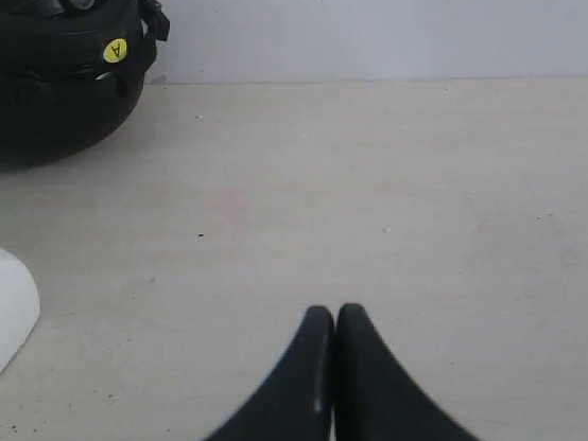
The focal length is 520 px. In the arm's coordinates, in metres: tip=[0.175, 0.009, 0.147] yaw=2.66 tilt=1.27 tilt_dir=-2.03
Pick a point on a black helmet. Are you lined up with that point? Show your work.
Black helmet: at (64, 71)
Going straight down, the gripper lands: below the picture
Offset right in the picture ≈ -0.220 m
Offset up in the picture ≈ 0.323 m
Picture right, in the arm's axes = (cos(yaw), sin(yaw)) = (cos(2.66), sin(2.66)) = (-0.886, 0.463)
Picture up, in the arm's axes = (-sin(yaw), cos(yaw)) = (-0.463, -0.886)
Move = offset right × picture right + offset up × picture up = -0.220 × (-0.886, 0.463) + 0.323 × (-0.463, -0.886) = (0.045, -0.388) m
Goal = tip + move = (0.175, 0.009) + (0.045, -0.388) = (0.220, -0.379) m
Distance to move = √(0.045² + (-0.388)²) = 0.391 m
Lined up (within 0.02 m)? 0.391 ≥ 0.02, so no
